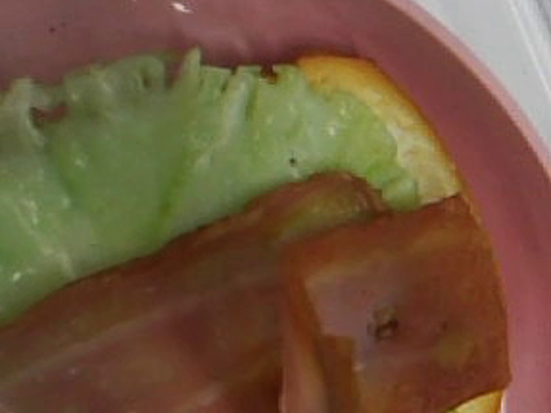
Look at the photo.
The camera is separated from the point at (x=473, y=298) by 19.2 centimetres.
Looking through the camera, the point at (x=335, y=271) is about 18.4 centimetres away.
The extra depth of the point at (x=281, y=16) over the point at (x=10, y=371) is 3.9 centimetres.
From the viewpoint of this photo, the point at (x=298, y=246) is 18.3 centimetres away.
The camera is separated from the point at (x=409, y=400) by 18.8 centimetres.
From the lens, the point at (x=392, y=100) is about 20.1 centimetres away.
